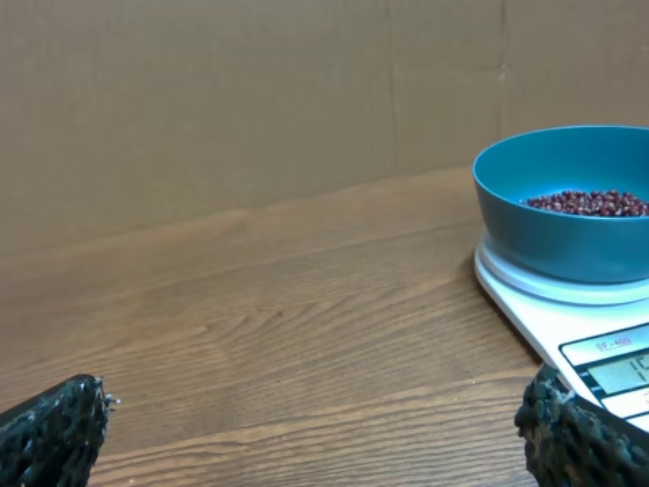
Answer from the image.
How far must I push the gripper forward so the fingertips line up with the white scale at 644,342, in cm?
Still 15.0 cm.
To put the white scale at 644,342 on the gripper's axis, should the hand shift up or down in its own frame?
You'd move down.
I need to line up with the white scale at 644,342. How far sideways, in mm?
I'd say 206 mm to the right.
